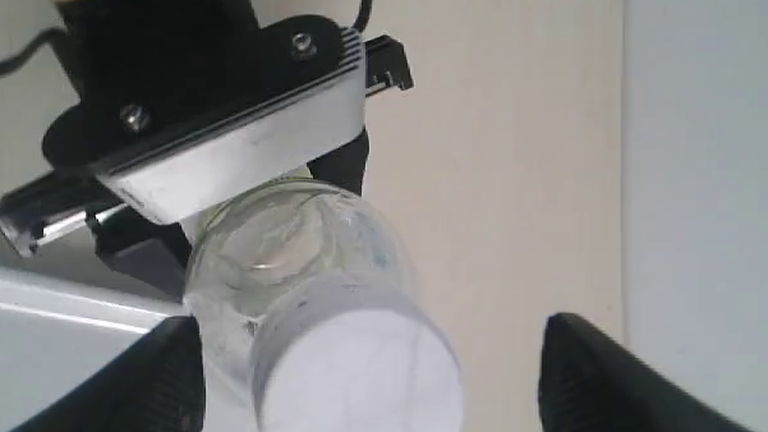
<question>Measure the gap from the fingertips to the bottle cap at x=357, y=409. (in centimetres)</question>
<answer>~0.9 centimetres</answer>
